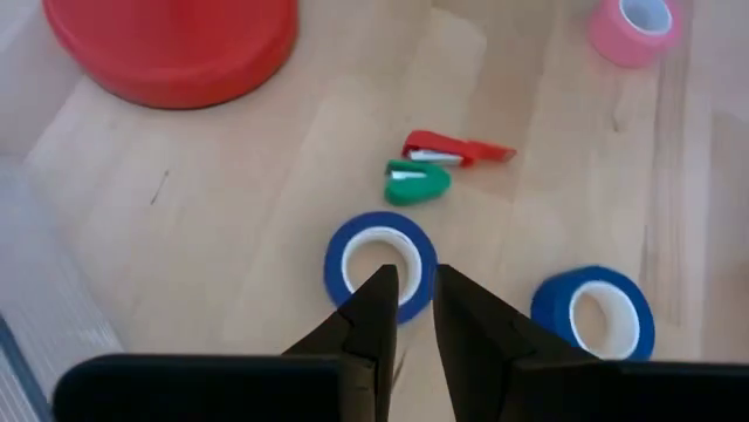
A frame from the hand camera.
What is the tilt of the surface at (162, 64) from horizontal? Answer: about 4 deg
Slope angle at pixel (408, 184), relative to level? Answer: about 5 deg
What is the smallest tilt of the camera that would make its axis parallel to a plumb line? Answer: about 18 deg
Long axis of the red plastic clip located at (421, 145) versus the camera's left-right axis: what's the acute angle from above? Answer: about 4 deg
